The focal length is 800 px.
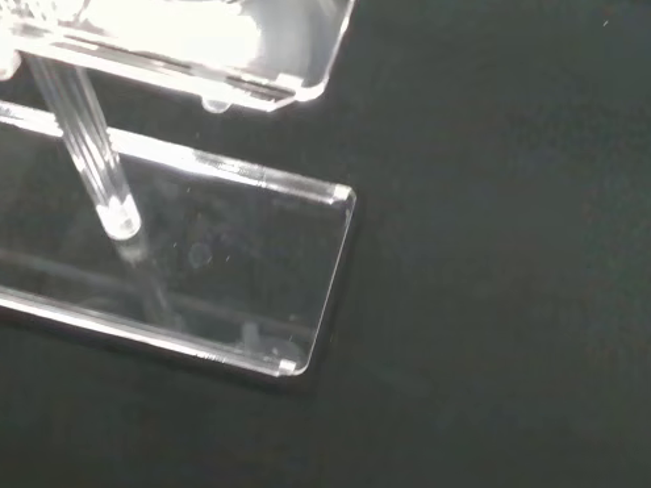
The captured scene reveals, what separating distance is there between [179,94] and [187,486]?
0.20 m

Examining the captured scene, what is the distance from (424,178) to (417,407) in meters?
0.12

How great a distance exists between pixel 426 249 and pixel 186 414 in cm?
13.3

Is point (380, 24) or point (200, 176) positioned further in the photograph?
point (380, 24)

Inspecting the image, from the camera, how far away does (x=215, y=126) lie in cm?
40.6

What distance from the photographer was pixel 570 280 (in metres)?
0.37

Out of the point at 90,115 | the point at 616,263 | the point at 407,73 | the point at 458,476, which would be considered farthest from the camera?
the point at 407,73

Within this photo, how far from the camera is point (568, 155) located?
405mm

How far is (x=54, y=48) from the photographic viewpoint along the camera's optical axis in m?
0.20

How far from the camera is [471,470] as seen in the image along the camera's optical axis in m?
0.33

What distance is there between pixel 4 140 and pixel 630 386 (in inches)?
12.38

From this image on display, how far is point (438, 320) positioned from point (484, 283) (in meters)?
0.03

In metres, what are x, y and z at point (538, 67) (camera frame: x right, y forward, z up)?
(0.114, 0.430, 0.094)

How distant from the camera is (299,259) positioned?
1.223 ft

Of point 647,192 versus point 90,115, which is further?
point 647,192

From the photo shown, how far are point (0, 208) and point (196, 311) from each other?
107mm

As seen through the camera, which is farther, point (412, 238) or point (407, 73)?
point (407, 73)

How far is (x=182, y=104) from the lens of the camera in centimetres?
41.2

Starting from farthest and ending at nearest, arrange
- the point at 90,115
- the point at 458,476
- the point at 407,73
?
the point at 407,73, the point at 458,476, the point at 90,115

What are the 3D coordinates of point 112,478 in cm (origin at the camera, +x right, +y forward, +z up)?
(-8.6, 32.6, -9.5)

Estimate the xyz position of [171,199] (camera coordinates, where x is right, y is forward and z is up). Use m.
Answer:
(-0.074, 0.385, 0.021)

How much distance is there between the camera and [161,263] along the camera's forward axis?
1.212 feet

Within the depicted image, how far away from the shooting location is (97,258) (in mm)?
370
